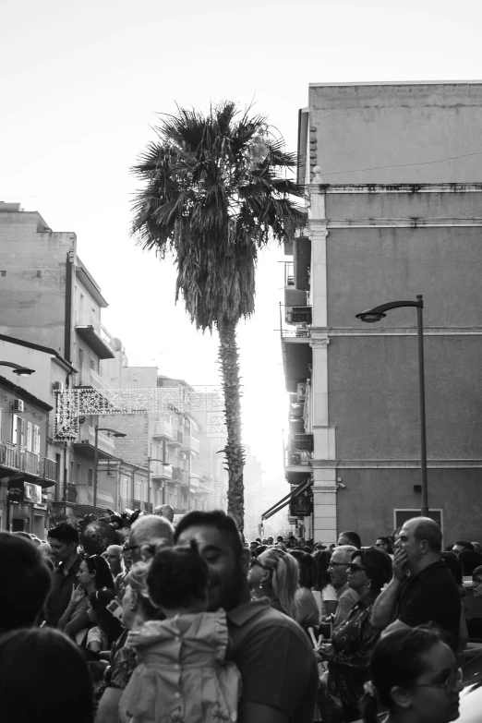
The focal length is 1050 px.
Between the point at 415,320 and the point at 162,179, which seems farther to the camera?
the point at 415,320

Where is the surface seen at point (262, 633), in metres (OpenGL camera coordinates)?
(0.07, -0.88, -3.40)

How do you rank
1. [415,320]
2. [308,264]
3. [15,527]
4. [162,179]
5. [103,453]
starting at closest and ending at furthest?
1. [162,179]
2. [415,320]
3. [308,264]
4. [15,527]
5. [103,453]

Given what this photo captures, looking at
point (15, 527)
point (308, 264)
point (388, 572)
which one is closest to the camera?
point (388, 572)

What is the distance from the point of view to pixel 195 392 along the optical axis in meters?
47.8

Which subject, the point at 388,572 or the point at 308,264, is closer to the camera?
the point at 388,572

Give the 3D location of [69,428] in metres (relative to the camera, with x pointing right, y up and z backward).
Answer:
(-8.86, -3.49, -54.38)

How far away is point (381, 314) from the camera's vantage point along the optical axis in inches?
806

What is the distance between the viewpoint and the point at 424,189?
29984mm

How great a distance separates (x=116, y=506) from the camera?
7038 cm

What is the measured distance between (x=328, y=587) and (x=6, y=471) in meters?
31.7

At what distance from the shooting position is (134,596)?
16.4 feet

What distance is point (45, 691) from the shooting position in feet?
7.82

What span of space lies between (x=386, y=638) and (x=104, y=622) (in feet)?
13.3

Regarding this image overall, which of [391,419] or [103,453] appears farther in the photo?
[103,453]

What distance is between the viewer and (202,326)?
984 inches

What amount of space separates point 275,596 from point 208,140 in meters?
19.2

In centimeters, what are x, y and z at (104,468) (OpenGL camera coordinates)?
(-902, -709, -6962)

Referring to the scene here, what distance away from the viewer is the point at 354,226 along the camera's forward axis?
29984mm

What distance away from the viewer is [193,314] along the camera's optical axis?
2483cm

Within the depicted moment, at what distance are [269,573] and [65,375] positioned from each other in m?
51.3

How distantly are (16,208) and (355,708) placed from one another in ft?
194

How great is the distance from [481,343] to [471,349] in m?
0.32
